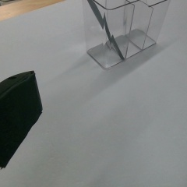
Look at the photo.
* **measured depth of the pen located at <110, 38>:** 22.9 centimeters
* **viewer distance to pixel <88, 72>:** 27.5 centimeters
* **pixel <108, 89> distance from viewpoint:** 25.2 centimeters
* **pixel <135, 92> depth:** 24.6 centimeters
* **pixel <100, 117> depth (from camera):** 22.5 centimeters
* **pixel <114, 146> range from camera:** 20.1 centimeters
